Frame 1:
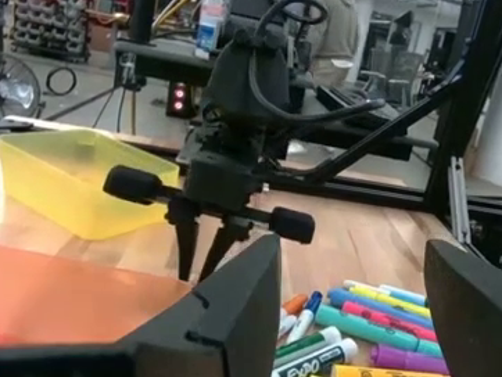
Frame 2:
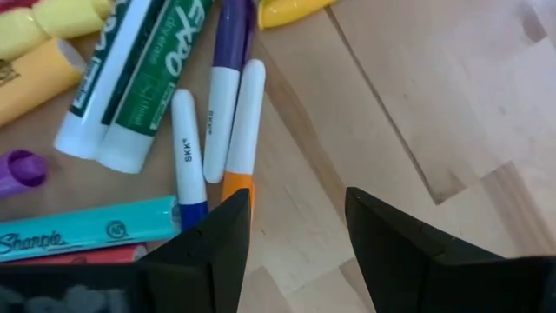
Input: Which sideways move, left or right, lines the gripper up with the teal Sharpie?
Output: left
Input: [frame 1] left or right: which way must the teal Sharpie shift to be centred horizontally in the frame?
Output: left
